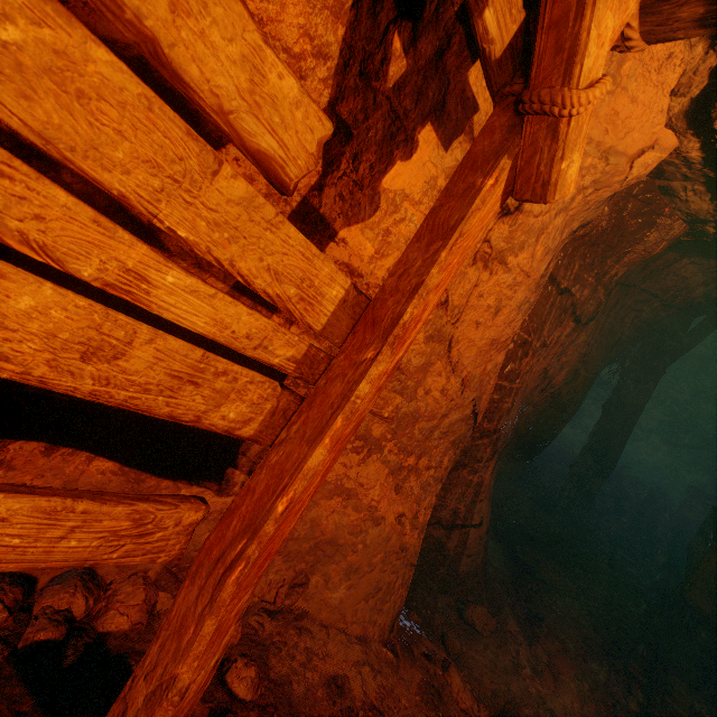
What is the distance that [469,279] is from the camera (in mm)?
2555

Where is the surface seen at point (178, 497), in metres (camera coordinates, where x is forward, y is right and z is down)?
(1.30, -0.65, 0.51)

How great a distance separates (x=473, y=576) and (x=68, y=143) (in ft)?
15.0

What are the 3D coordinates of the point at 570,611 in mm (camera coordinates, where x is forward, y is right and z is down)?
(4316, 2556, 3042)

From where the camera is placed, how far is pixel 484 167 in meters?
1.31

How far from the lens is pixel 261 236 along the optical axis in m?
1.09

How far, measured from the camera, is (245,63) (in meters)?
0.88

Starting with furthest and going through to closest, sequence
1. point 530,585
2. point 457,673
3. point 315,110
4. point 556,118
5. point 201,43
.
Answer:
point 530,585, point 457,673, point 556,118, point 315,110, point 201,43

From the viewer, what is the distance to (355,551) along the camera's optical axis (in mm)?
2631

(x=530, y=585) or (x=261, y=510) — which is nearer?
(x=261, y=510)

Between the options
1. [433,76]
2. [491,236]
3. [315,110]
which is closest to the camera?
[315,110]

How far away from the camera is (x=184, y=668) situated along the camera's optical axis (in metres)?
1.21

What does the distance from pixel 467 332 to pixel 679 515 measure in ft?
29.1

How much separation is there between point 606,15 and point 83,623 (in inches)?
127

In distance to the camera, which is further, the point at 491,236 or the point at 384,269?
the point at 491,236

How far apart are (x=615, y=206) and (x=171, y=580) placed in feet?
14.4

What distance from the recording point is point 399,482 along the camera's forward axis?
9.45ft

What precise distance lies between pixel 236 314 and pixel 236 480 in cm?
136

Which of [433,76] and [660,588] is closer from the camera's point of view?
[433,76]

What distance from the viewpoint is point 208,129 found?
3.94 feet

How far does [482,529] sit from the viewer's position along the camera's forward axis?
3.86 m

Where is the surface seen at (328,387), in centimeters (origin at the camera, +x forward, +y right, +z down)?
(132, -11, 11)

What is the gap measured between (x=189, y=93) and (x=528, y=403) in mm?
4400
